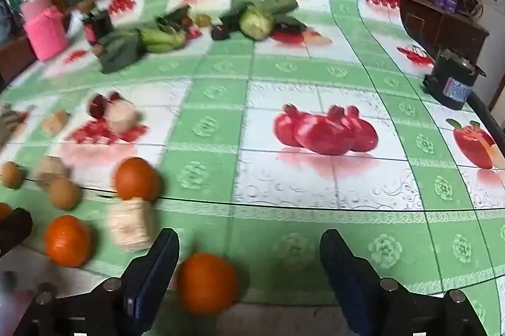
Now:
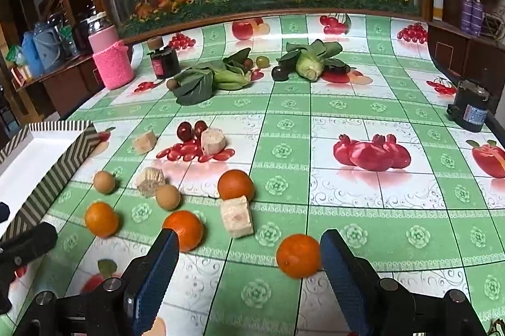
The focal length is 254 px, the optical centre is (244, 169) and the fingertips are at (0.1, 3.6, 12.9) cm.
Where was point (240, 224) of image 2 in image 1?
[130, 238]
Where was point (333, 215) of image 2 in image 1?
[265, 220]
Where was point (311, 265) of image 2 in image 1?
[224, 296]
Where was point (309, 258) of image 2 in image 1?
[221, 286]
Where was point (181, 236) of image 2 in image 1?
[61, 249]
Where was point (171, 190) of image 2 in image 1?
[65, 185]
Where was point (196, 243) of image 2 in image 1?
[82, 258]
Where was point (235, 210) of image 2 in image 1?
[124, 218]
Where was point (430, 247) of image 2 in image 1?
[401, 266]
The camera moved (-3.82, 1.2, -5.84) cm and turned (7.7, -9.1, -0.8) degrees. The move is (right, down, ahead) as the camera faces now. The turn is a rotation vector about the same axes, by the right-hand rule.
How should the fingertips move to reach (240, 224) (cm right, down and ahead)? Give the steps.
Match in image 1: (130, 238)
Lens distortion: too large to triangulate
Estimated depth ≈ 18.1 cm
Right of the camera = (x - centre x) × depth / focal length = (240 - 244) × 18.1 / 254 = -0.3 cm
Down from the camera = (y - centre y) × depth / focal length = (224 - 169) × 18.1 / 254 = 3.9 cm
Offset = (right, down, depth) - fingertips = (-0.3, 3.9, 18.1) - (0.1, 3.6, 12.9) = (-0.4, 0.3, 5.2) cm
Between the fingers? no
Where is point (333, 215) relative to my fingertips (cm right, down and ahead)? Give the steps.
Match in image 1: (265, 220)
Lens distortion: small
Corrected for the turn = (265, 220) rotated by (-7.7, 9.1, 0.8) degrees = (307, 259)
Disparity in y = 259 - 215 = 44 px
Pixels from centre = 259 - 169 = 90 px
Depth = (focal length × move down - pixels from centre × move ahead) / disparity = (254 × 1.2 - 90 × (-5.84)) / 44 = (304.8 - (-525.6)) / 44 = 830.4 / 44 = 18.9 cm
Right of the camera ≈ 7.0 cm
Down from the camera ≈ 3.6 cm
Offset = (right, down, depth) - fingertips = (7.0, 3.6, 18.9) - (0.1, 3.6, 12.9) = (6.9, 0.0, 6.0) cm
Between the fingers? no
